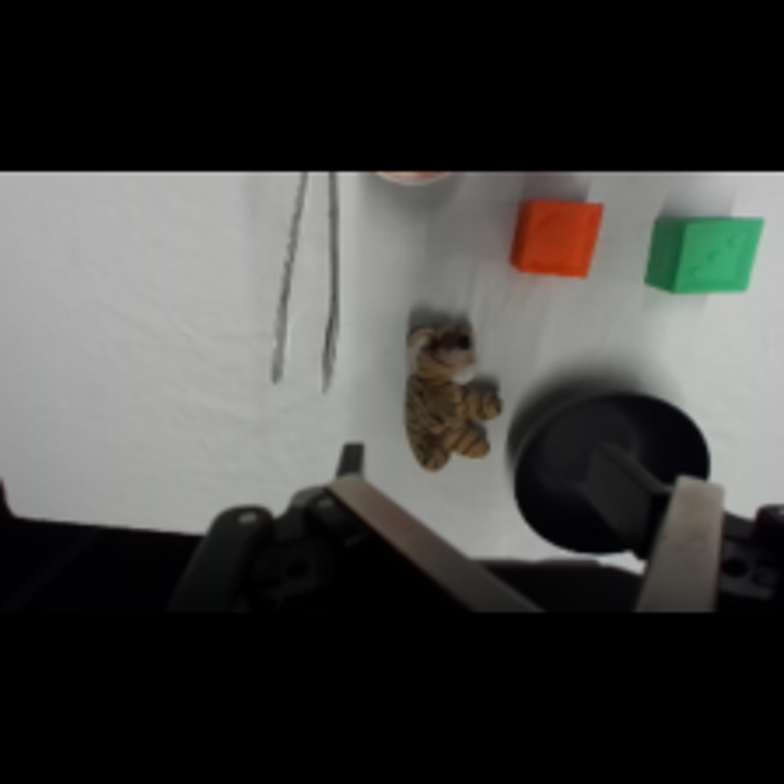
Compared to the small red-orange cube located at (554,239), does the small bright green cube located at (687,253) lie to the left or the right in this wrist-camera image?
right
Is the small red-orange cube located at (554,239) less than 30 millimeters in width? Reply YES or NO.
NO
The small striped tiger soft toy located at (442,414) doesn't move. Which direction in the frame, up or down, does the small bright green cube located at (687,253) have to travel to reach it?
down
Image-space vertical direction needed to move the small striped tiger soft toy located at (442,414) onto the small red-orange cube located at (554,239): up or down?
up
